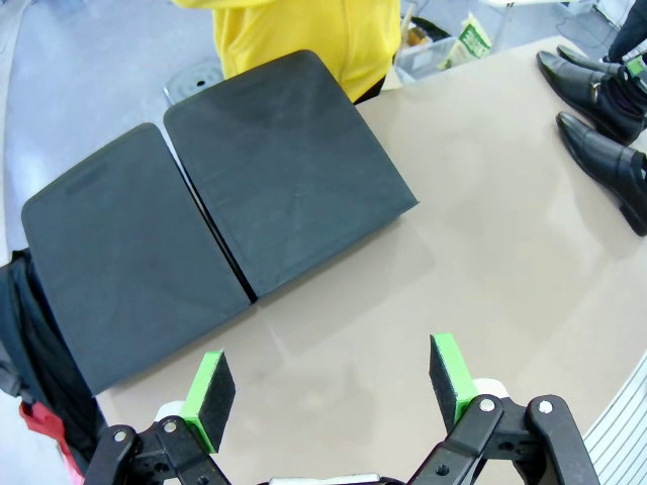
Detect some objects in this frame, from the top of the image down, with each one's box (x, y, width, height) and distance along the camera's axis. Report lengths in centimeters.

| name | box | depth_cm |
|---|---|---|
| green and white bag | [439, 13, 53, 57] | 153.4 |
| clear plastic bin | [395, 37, 62, 47] | 171.3 |
| black leather shoe | [556, 44, 69, 32] | 51.8 |
| black cloth | [164, 51, 254, 247] | 40.4 |
| black leather shoe | [537, 52, 108, 92] | 52.9 |
| black leather shoe | [556, 112, 91, 124] | 45.3 |
| black cloth | [22, 123, 229, 271] | 36.0 |
| black cloth | [0, 250, 105, 221] | 60.3 |
| red cloth | [19, 402, 64, 76] | 64.1 |

